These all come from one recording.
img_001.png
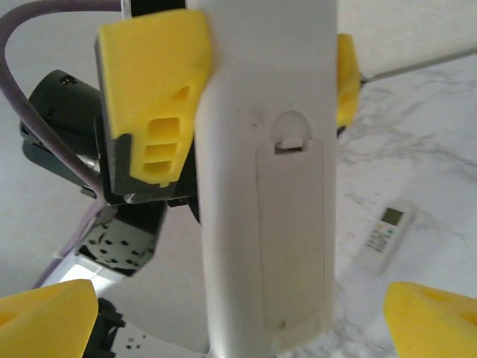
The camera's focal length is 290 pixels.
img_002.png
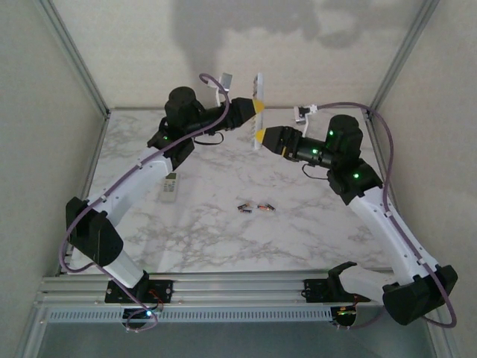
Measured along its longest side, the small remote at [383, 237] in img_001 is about 142 mm.
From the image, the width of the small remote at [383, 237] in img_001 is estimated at 50 mm.
